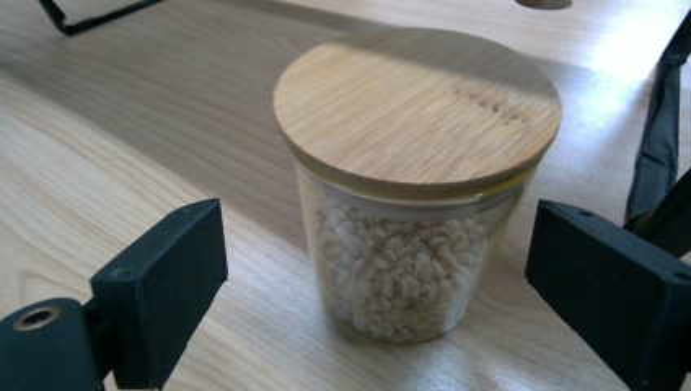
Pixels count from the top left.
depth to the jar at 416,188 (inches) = 2.6
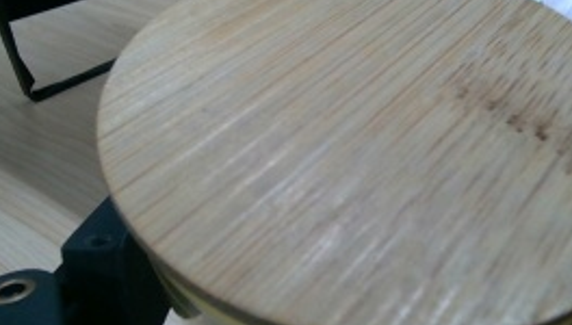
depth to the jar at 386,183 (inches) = 1.7
